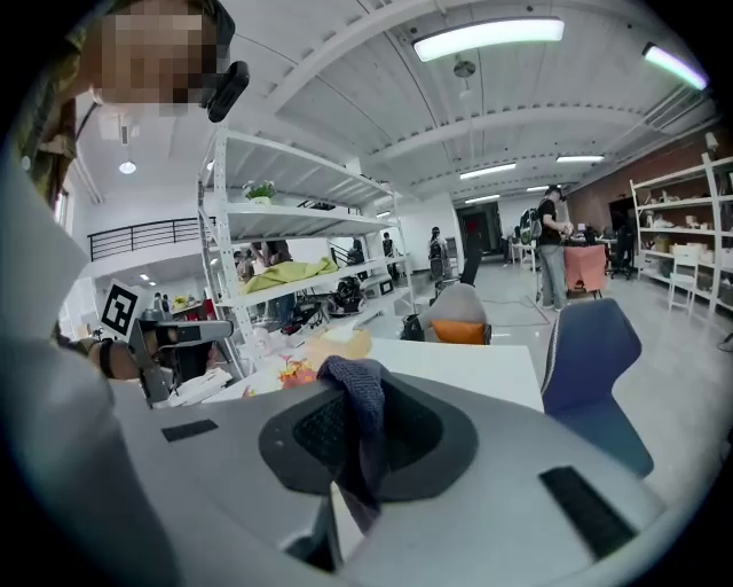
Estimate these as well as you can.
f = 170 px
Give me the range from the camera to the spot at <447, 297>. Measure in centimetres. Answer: Around 113.6 cm
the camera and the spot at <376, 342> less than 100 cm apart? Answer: Yep
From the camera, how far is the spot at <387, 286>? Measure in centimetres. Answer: Around 202.2 cm
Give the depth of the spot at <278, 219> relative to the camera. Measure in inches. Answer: Around 37.0 in
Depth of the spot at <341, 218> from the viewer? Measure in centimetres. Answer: Around 124.6 cm
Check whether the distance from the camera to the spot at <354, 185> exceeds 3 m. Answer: Nope
